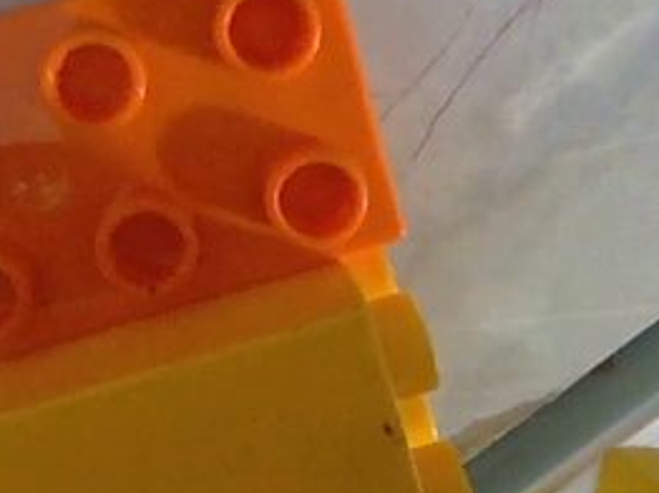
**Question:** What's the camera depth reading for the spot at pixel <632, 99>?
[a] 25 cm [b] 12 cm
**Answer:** [b] 12 cm

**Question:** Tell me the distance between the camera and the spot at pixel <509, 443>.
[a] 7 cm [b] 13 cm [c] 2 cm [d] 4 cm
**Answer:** [b] 13 cm

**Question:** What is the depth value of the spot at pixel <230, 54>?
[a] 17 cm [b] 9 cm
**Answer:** [b] 9 cm

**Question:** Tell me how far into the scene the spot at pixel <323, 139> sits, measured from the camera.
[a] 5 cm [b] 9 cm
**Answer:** [b] 9 cm

